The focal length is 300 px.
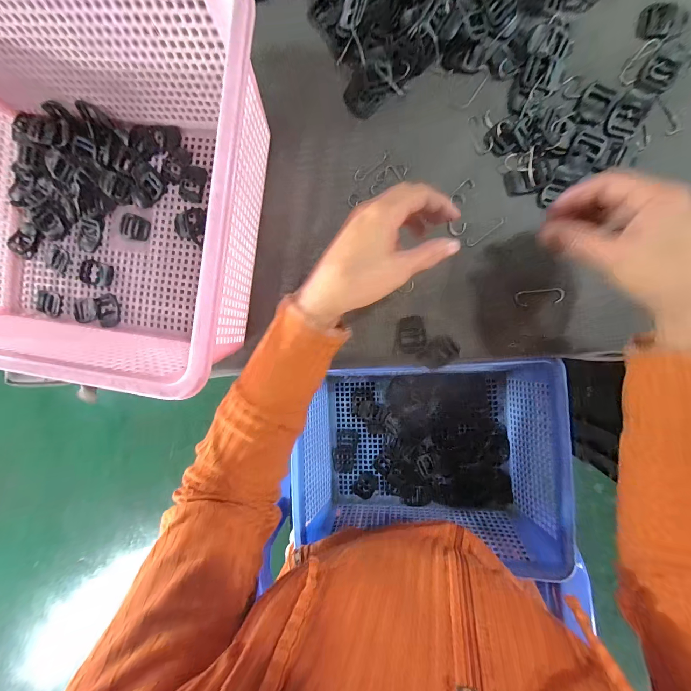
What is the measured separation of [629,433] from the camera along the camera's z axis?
24.7 centimetres

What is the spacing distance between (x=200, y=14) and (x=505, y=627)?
0.475 meters

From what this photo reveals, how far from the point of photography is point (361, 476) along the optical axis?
453 millimetres

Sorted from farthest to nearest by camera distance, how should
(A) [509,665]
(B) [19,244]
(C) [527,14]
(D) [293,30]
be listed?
(B) [19,244] > (D) [293,30] > (C) [527,14] > (A) [509,665]

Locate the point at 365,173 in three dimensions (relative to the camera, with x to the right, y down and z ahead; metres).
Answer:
(0.021, -0.184, 0.323)

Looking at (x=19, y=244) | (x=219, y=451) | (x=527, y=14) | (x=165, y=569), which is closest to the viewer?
(x=165, y=569)

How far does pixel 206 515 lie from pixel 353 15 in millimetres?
481

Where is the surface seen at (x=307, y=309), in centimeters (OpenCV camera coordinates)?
(-2.7, -2.6, 21.6)

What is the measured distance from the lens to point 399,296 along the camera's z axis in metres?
0.324

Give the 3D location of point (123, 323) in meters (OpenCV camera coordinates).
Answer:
(-0.268, -0.027, 0.366)

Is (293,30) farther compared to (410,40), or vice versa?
(293,30)

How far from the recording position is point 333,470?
0.456m

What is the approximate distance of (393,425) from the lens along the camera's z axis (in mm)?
438

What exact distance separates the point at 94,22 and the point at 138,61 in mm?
34

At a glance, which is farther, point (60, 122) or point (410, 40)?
point (60, 122)

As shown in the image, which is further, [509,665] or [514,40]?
[514,40]

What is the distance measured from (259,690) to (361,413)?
31.5cm

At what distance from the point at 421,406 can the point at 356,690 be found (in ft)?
1.030

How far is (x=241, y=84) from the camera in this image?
0.699ft

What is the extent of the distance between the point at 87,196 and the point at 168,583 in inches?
16.60

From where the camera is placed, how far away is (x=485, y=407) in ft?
1.398

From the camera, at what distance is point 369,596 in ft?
0.664

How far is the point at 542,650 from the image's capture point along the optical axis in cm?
17.6
